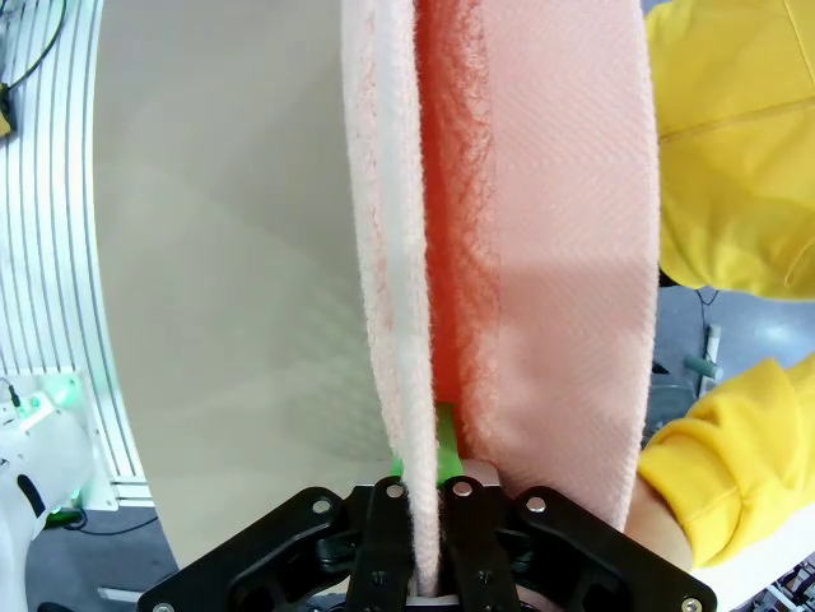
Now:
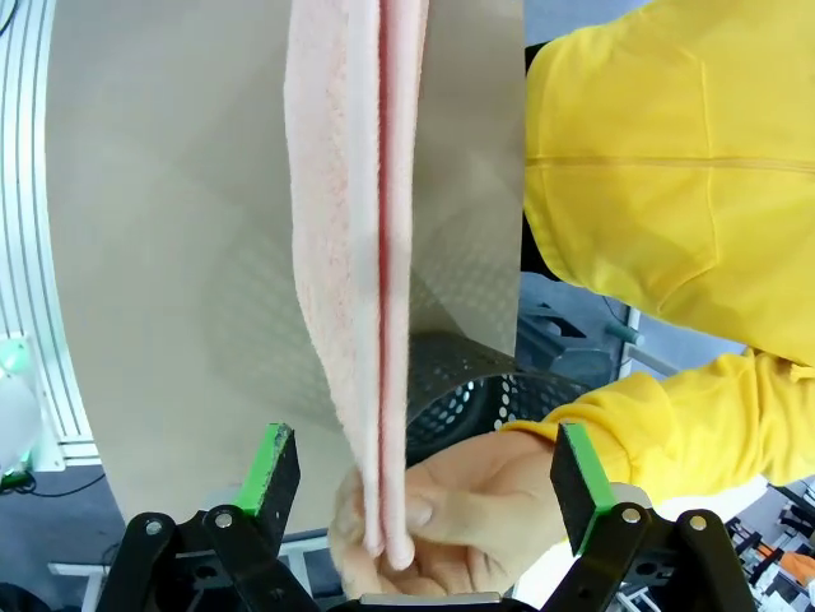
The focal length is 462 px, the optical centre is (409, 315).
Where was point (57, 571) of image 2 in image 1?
[107, 596]
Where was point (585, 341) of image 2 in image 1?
[666, 377]
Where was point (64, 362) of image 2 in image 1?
[118, 401]
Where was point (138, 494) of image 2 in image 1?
[194, 544]
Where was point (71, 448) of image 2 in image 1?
[125, 488]
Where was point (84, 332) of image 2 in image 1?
[138, 374]
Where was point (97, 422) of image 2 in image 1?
[151, 470]
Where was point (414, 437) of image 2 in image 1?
hidden
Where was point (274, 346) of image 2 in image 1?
[350, 395]
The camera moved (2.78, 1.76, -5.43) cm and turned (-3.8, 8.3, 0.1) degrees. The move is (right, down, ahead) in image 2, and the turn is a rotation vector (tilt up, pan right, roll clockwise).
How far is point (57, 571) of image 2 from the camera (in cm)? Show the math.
Same point in image 1: (107, 596)
Lens distortion: too large to triangulate
Depth ~ 140.4 cm
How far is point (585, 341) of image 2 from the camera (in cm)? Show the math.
Same point in image 1: (666, 377)
Lens distortion: too large to triangulate
Depth ~ 137.2 cm
